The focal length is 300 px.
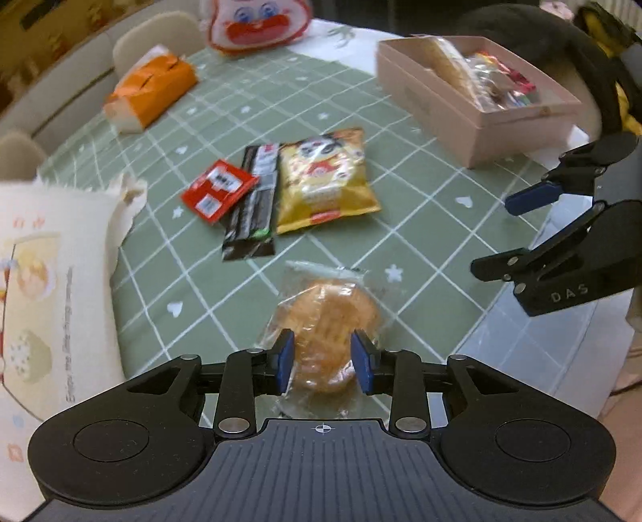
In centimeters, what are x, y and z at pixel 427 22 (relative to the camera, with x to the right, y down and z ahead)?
(76.3, -179.4, 156.9)

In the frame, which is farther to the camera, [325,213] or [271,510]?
[325,213]

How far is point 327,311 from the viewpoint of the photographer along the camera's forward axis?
0.161m

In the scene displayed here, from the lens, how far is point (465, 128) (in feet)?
0.792

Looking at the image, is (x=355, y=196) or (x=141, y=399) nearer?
(x=141, y=399)

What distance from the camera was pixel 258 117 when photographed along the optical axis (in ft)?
1.134

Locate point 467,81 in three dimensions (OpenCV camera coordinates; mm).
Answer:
(166, -214, 271)

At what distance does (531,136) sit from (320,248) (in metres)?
0.268

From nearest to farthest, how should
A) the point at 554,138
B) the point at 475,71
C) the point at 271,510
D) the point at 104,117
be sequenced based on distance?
the point at 271,510
the point at 554,138
the point at 475,71
the point at 104,117

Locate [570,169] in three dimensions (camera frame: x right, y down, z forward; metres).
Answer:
(0.172, -0.067, 0.147)

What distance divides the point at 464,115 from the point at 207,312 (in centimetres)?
28.6

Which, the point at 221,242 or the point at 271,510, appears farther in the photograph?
the point at 221,242

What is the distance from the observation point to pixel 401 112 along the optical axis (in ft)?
1.056

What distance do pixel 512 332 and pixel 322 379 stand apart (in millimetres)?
147

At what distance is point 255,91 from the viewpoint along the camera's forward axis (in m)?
0.388

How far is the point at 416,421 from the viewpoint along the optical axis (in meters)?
0.061

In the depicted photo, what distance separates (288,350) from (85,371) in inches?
6.93

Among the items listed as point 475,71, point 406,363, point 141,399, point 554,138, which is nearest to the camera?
point 141,399

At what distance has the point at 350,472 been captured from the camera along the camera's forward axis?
0.047 meters

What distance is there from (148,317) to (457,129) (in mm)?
337

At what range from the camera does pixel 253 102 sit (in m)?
0.368

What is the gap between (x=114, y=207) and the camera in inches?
10.89

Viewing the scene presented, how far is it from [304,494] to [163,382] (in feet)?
0.190
